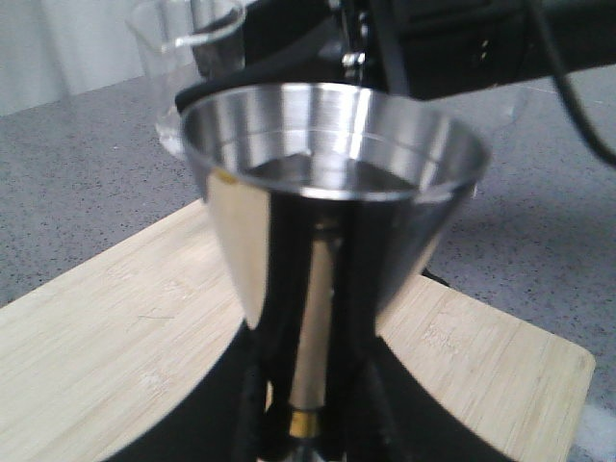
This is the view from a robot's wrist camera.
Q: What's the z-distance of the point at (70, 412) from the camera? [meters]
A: About 0.22 meters from the camera.
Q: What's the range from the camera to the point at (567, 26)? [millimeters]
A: The point at (567, 26) sits about 188 millimeters away.
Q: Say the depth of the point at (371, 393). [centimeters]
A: 8 centimeters or so.
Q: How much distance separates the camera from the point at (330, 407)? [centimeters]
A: Estimated at 7 centimeters.
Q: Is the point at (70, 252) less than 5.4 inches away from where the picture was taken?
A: no
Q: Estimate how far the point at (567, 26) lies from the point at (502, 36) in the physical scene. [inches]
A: 1 inch
